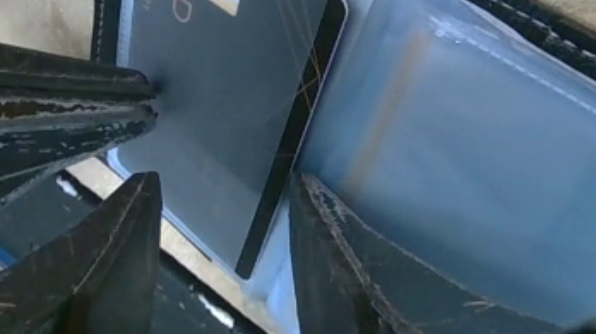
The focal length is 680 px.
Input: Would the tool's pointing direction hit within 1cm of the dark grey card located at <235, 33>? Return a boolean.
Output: false
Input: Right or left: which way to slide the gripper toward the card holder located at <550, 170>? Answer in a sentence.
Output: To center on the card holder located at <550, 170>, the arm must translate right.
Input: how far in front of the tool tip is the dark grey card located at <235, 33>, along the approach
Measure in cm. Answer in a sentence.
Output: In the gripper's forward direction, the gap from the tips to the dark grey card located at <235, 33> measures 2.3cm.
